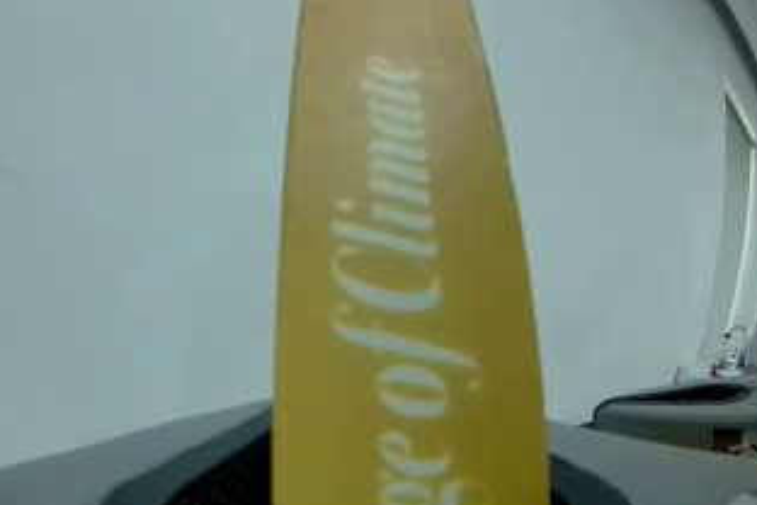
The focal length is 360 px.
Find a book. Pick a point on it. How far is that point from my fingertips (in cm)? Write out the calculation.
Where the fingertips would meet: at (392, 392), depth ≈ 11.0 cm
Book: at (403, 268), depth ≈ 7.5 cm
Forward = object depth - fingertip depth = 7.5 - 11.0 = -3.5 cm
Right of the fingertips ≈ 0.0 cm
Down from the fingertips ≈ -4.4 cm
Straight-line distance = sqrt(forward^2 + right^2 + down^2) = sqrt((-3.5)^2 + 0.0^2 + (-4.4)^2) = 5.6 cm
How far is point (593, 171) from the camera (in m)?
0.859
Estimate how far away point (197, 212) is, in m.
0.500
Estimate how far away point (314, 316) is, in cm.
7.1
